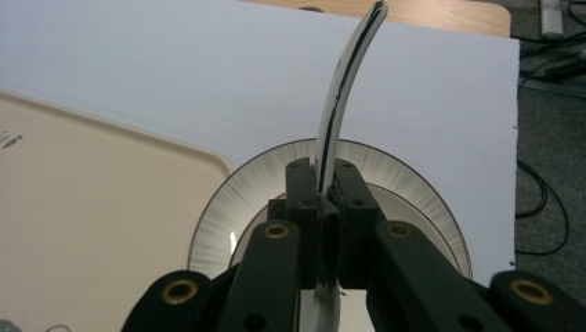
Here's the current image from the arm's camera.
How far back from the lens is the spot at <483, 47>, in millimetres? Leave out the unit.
323
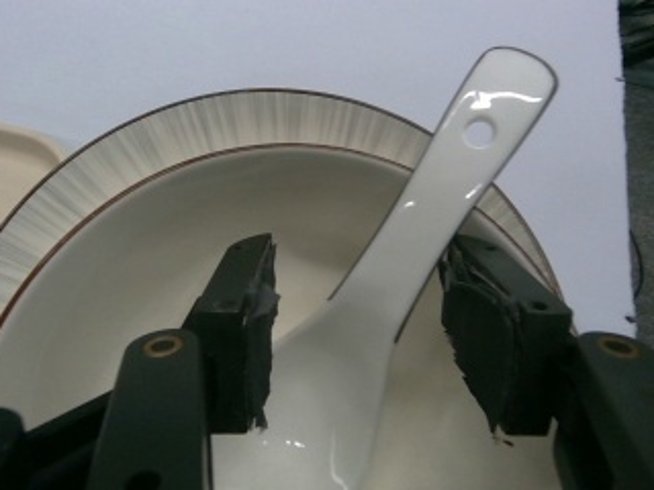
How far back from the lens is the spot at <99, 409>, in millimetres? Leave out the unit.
66
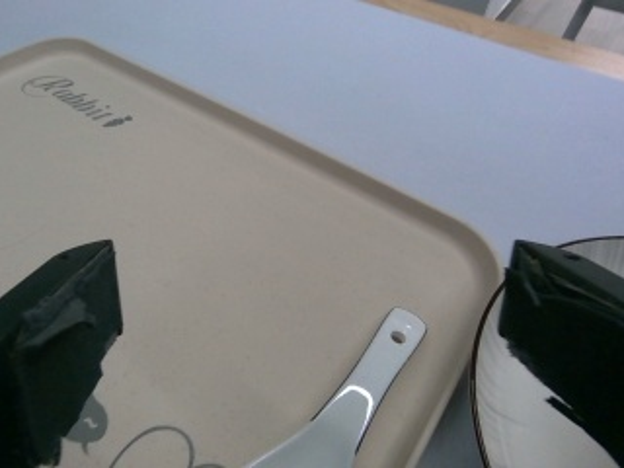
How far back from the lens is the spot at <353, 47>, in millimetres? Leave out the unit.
370
